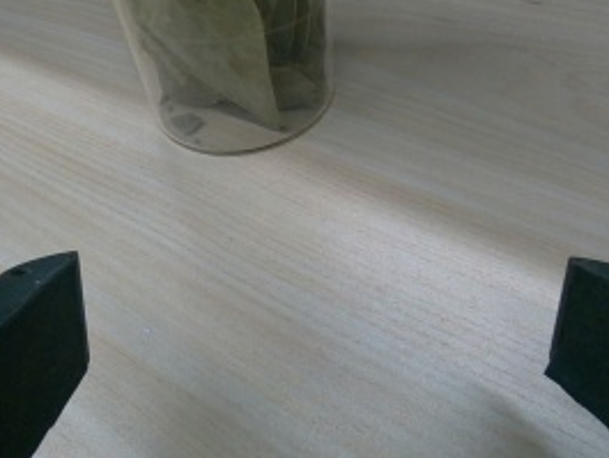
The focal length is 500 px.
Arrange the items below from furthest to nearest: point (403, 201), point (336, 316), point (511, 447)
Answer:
point (403, 201)
point (336, 316)
point (511, 447)

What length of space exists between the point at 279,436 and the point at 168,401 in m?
0.027

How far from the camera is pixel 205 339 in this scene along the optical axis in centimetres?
12.2

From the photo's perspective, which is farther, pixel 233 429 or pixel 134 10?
pixel 134 10

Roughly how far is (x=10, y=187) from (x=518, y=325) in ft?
0.516

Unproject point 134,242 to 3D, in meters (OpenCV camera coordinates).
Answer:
(-0.049, 0.004, 0.142)

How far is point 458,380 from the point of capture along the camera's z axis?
0.113 m

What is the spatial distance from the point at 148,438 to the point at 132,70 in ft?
0.474

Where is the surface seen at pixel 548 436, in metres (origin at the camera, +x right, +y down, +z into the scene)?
(0.050, 0.043, 0.105)

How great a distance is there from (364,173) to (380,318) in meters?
0.048

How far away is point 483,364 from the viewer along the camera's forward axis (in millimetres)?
114

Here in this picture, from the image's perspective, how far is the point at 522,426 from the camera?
10.6 cm

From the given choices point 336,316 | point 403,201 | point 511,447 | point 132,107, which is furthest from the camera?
point 132,107

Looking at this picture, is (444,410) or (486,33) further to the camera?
(486,33)

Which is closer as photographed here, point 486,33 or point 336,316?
point 336,316

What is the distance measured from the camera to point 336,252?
0.136m

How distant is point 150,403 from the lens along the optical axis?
4.45 inches

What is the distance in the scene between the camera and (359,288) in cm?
12.9

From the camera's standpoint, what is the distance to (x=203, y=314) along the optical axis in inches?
4.98

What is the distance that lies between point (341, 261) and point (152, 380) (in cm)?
5.6

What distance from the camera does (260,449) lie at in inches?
4.15

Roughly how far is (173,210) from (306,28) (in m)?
0.066

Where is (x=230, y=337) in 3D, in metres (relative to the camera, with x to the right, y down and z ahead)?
(-0.018, 0.027, 0.122)
